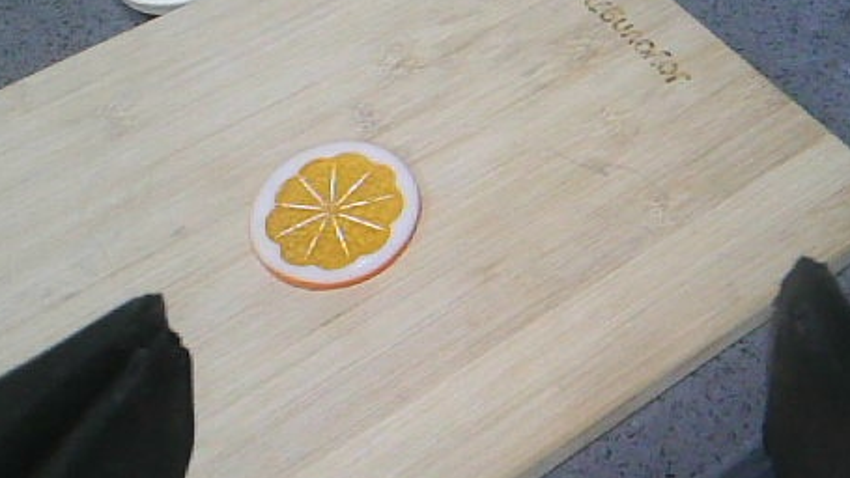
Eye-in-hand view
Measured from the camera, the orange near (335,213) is 0.306 meters away.
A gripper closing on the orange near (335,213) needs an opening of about 0.056 meters.
